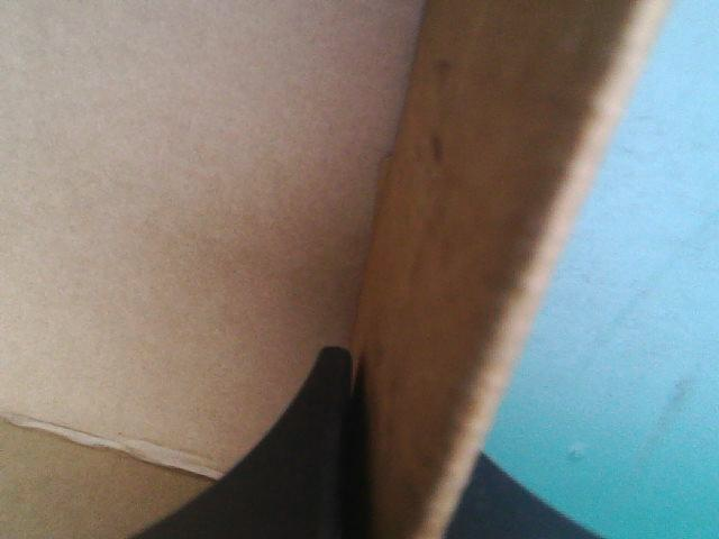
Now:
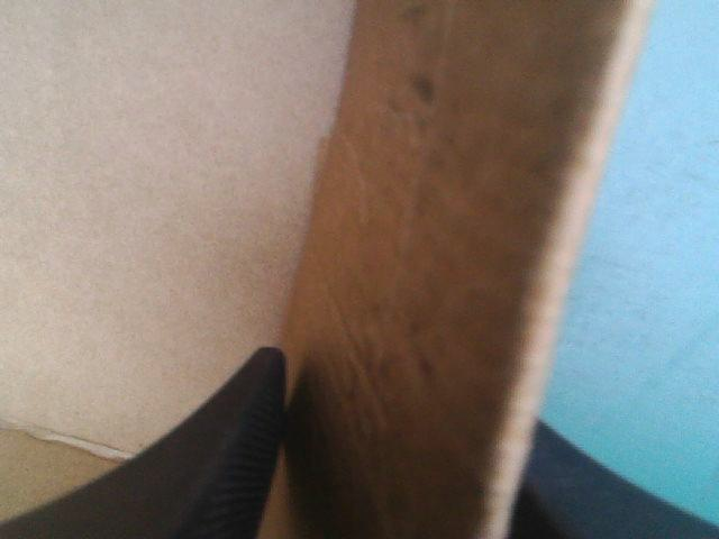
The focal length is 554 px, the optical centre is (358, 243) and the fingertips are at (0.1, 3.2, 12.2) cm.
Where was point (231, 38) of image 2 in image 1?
[217, 34]
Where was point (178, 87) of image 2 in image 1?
[161, 82]
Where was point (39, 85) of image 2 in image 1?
[7, 73]
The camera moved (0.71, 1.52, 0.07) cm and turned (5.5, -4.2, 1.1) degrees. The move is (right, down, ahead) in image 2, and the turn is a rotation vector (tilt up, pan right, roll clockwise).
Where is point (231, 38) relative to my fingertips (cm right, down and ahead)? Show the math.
In image 1: (217, 34)
Lens distortion: small
With the camera's turn undone = (217, 34) rotated by (-5.5, 4.2, -1.1) degrees = (260, 98)
Disparity in y = 98 − 38 = 60 px
Pixels from centre = 98 − 243 = -145 px
Depth = (focal length × move down − pixels from centre × move ahead) / disparity = (554 × 1.52 − (-145) × 0.07) / 60 = (842.08 − (-10.15)) / 60 = 852.23 / 60 = 14.2 cm
Right of the camera = (x − centre x) × depth / focal length = (231 − 358) × 14.2 / 554 = -3.3 cm
Down from the camera = (y − centre y) × depth / focal length = (38 − 243) × 14.2 / 554 = -5.3 cm
From the fingertips = (right, down, depth) − fingertips = (-3.3, -5.3, 14.2) − (0.1, 3.2, 12.2) = (-3.4, -8.5, 2.0) cm
Between the fingers? no
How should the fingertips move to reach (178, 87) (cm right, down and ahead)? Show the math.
In image 1: (161, 82)
Lens distortion: small
With the camera's turn undone = (161, 82) rotated by (-5.5, 4.2, -1.1) degrees = (207, 144)
Disparity in y = 144 − 87 = 57 px
Pixels from centre = 144 − 243 = -99 px
Depth = (focal length × move down − pixels from centre × move ahead) / disparity = (554 × 1.52 − (-99) × 0.07) / 57 = (842.08 − (-6.93)) / 57 = 849.01 / 57 = 14.9 cm
Right of the camera = (x − centre x) × depth / focal length = (178 − 358) × 14.9 / 554 = -4.8 cm
Down from the camera = (y − centre y) × depth / focal length = (87 − 243) × 14.9 / 554 = -4.2 cm
From the fingertips = (right, down, depth) − fingertips = (-4.8, -4.2, 14.9) − (0.1, 3.2, 12.2) = (-4.9, -7.4, 2.7) cm
Between the fingers? no
